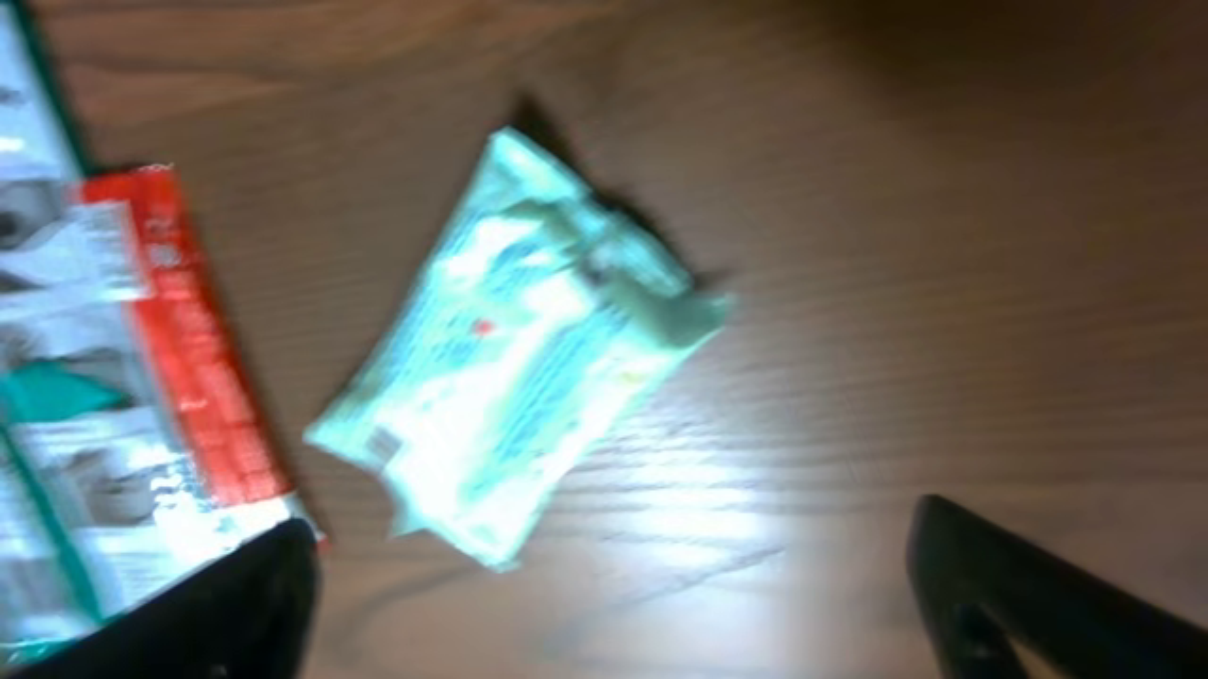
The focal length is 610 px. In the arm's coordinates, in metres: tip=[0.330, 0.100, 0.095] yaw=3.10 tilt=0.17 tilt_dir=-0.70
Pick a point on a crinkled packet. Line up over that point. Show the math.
Crinkled packet: at (555, 317)
Where the gripper would land: (644, 345)
Offset right in the image ≈ -0.027 m
Offset up in the image ≈ 0.008 m
Image right, in the arm's axes = (cos(yaw), sin(yaw)) = (cos(3.10), sin(3.10)) = (-0.999, 0.042)
Image up, in the arm's axes = (-sin(yaw), cos(yaw)) = (-0.042, -0.999)
Move = offset right * image right + offset up * image up = -0.027 * (-0.999, 0.042) + 0.008 * (-0.042, -0.999) = (0.027, -0.009) m
New position = tip + move = (0.330, 0.100) + (0.027, -0.009) = (0.357, 0.091) m
Length of the move = sqrt(0.027^2 + (-0.009)^2) = 0.028 m
Lined up already (within 0.02 m)? 0.028 >= 0.02, so no
